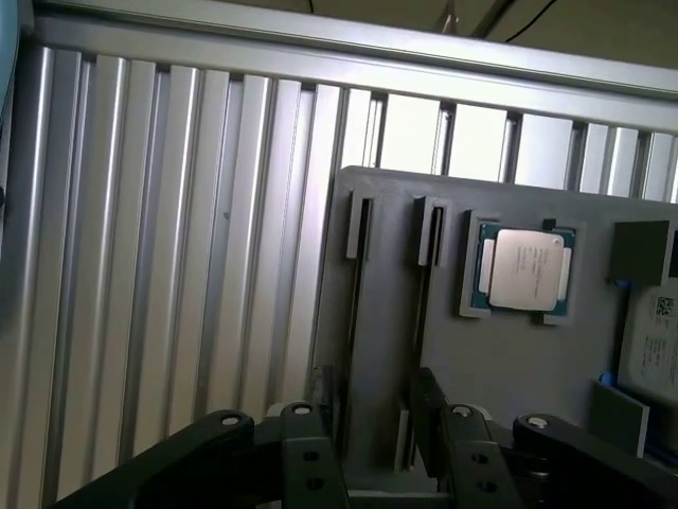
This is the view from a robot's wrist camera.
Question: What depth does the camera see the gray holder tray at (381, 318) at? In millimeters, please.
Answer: 234 millimeters

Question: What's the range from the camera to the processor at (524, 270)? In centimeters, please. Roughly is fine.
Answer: 22 centimeters

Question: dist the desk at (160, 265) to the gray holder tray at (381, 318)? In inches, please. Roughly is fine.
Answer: 5 inches

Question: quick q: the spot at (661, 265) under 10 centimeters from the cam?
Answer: no

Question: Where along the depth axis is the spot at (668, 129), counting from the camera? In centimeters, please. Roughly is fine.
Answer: 25 centimeters

